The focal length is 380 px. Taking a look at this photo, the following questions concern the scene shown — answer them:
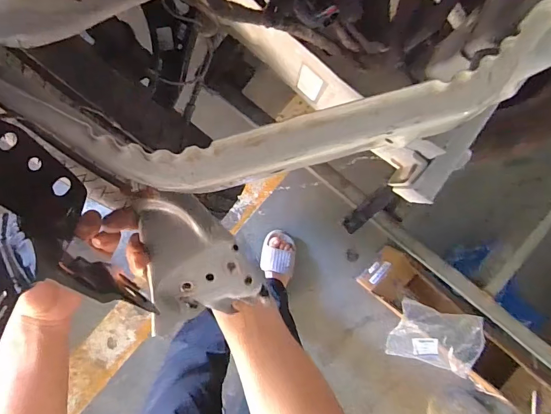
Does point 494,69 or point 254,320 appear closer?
point 494,69

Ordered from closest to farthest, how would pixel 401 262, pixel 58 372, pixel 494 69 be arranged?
pixel 494 69 < pixel 58 372 < pixel 401 262

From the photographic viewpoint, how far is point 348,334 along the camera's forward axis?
4.287 feet

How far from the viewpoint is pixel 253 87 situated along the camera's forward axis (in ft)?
3.759

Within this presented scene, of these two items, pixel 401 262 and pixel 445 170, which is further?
pixel 401 262

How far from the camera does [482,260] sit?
111.3 cm

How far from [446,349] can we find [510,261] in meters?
0.286

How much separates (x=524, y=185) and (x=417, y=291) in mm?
432

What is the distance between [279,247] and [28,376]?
0.882 metres

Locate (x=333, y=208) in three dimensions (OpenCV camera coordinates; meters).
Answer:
(0.188, 0.003, 1.265)

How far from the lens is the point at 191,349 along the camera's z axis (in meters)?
0.831

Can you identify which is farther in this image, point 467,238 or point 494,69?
point 467,238

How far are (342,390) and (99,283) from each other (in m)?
1.175

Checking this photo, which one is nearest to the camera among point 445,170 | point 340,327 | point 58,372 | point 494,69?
point 494,69

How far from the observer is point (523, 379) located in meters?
1.346

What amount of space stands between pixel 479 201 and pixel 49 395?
131.9cm

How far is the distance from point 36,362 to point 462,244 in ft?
3.727

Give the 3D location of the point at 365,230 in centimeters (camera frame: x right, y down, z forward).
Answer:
(28.7, 7.6, 125.7)

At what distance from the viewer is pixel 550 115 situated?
89.3 cm

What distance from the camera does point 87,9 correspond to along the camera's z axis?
11.19 inches

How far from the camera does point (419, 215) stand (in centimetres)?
127.8

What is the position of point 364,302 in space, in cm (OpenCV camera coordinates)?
(28.8, 31.3, 128.0)

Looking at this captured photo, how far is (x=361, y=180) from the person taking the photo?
1254 mm
